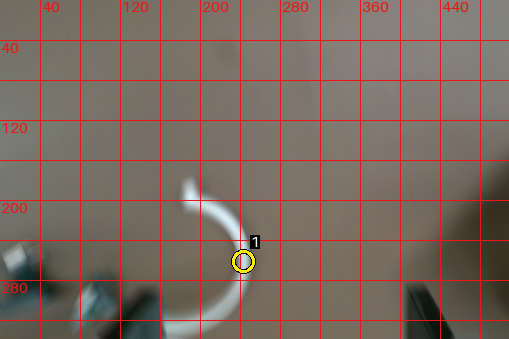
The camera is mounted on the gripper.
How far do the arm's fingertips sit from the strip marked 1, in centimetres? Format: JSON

{"result_cm": 37.4}

